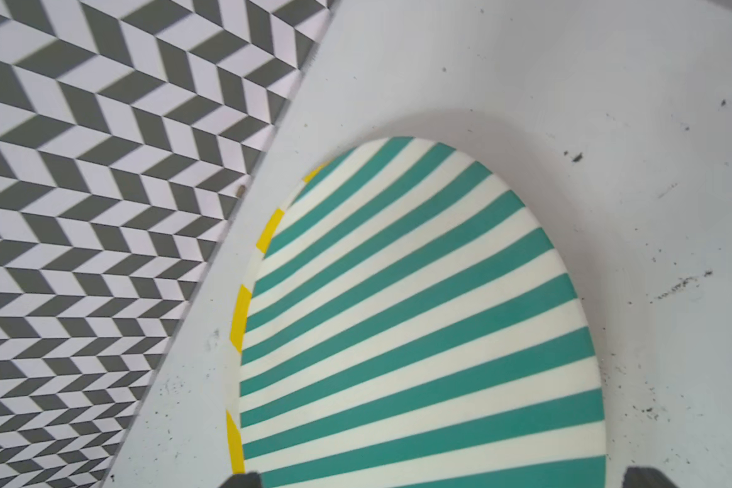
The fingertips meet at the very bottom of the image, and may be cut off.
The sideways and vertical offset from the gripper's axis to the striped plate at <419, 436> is 1 cm to the right and 9 cm down.
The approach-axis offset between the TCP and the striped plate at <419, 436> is 8 cm.
